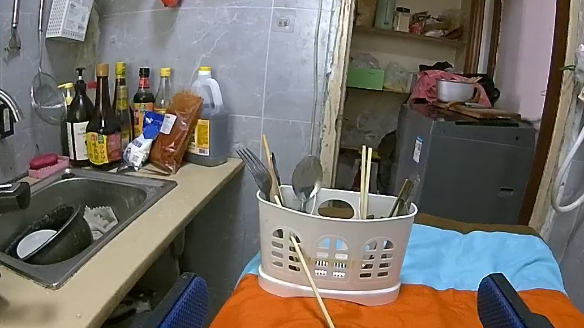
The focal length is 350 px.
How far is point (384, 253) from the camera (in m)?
0.399
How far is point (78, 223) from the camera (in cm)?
51.0
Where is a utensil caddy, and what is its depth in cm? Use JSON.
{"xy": [354, 257], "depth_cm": 39.4}
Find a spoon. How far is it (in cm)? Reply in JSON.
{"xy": [307, 175], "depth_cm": 41.9}
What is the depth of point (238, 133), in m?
0.921
